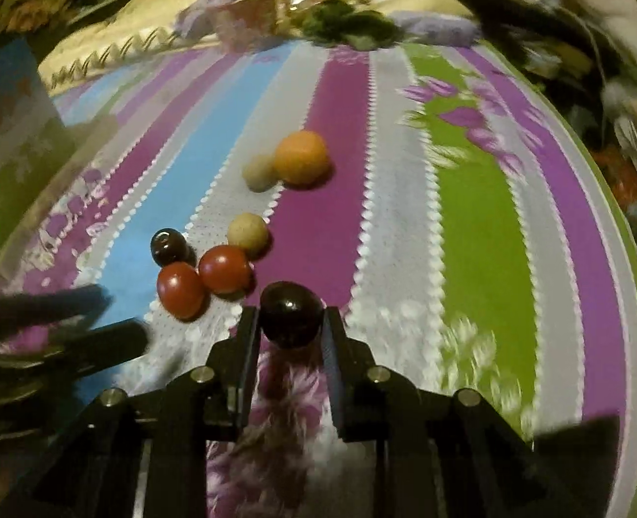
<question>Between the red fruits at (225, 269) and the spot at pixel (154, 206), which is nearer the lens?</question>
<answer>red fruits at (225, 269)</answer>
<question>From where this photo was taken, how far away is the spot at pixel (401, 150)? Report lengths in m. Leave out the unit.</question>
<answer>0.220</answer>
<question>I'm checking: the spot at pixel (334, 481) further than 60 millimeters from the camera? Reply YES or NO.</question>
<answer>YES</answer>
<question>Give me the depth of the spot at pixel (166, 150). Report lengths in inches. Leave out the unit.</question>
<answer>10.3</answer>
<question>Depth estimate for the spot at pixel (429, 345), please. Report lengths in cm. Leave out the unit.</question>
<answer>14.1</answer>
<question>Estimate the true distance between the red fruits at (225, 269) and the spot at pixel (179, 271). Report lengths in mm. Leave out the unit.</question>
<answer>28</answer>
